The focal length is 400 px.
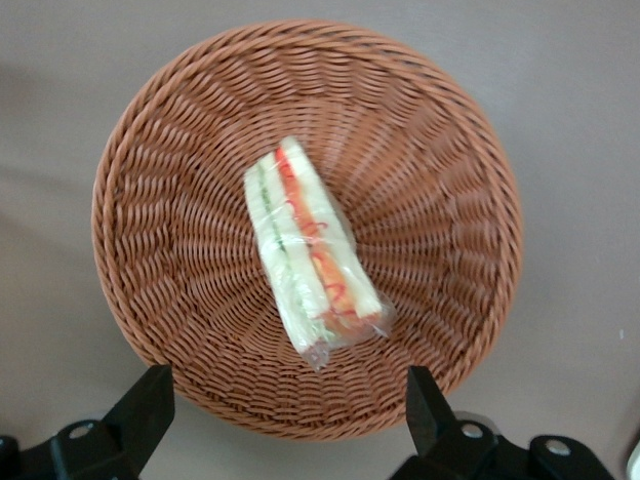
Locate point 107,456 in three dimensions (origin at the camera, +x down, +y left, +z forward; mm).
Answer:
(50, 49, 91)

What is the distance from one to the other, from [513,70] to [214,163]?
22.3cm

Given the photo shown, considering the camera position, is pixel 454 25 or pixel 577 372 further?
pixel 577 372

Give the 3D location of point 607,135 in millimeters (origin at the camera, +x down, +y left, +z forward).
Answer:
(-73, -203, 278)

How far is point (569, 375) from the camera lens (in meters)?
0.329

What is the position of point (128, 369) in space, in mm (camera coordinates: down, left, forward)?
(123, 181, 374)

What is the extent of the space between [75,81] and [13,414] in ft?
1.108

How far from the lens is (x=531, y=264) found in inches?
12.11

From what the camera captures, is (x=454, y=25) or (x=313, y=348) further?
(x=454, y=25)

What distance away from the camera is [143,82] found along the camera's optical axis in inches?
11.94

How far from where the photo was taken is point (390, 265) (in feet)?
0.997

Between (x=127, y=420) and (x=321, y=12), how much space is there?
0.896 feet

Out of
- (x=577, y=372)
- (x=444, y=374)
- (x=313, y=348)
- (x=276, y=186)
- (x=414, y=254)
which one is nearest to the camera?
(x=313, y=348)

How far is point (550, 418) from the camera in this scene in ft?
1.120

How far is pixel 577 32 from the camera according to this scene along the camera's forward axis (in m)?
0.264

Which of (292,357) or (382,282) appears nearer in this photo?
(382,282)

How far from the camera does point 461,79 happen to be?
0.279 metres

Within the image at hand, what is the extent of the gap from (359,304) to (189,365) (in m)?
0.183

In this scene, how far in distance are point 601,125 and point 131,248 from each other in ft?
1.147

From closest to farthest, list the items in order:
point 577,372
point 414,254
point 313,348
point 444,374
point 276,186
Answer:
point 313,348 < point 276,186 < point 444,374 < point 414,254 < point 577,372

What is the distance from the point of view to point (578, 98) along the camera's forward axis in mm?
274

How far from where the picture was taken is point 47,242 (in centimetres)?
34.8

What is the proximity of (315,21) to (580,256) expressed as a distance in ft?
0.841
